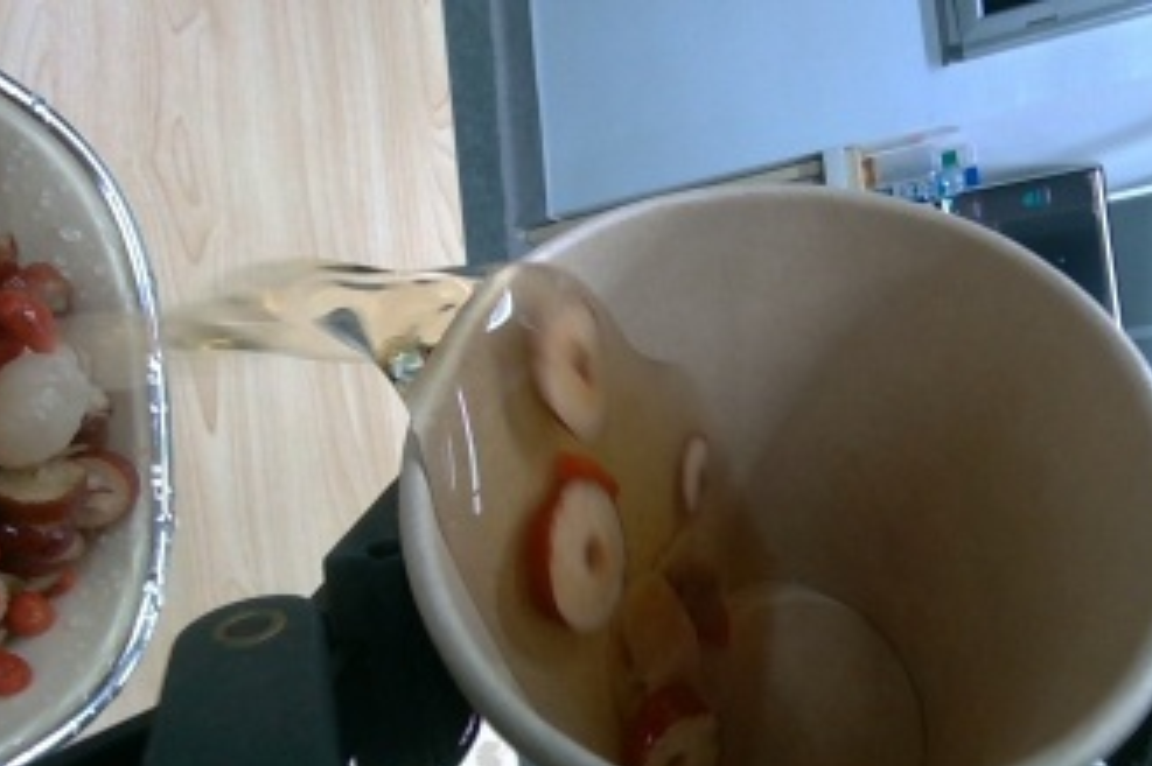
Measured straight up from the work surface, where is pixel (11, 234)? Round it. Its height is 11 centimetres.
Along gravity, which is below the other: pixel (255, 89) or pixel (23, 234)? It's pixel (255, 89).
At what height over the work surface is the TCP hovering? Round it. The drop is 27 centimetres.
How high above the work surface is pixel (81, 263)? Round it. It's 12 centimetres up.
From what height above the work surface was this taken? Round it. It's 30 centimetres up.
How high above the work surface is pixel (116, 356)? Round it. Its height is 12 centimetres.
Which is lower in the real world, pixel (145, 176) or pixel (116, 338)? Pixel (145, 176) is lower.
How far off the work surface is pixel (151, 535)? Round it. It's 13 centimetres up.
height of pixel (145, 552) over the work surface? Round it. Its height is 13 centimetres.
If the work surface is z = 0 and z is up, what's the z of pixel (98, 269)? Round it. It's 12 centimetres up.
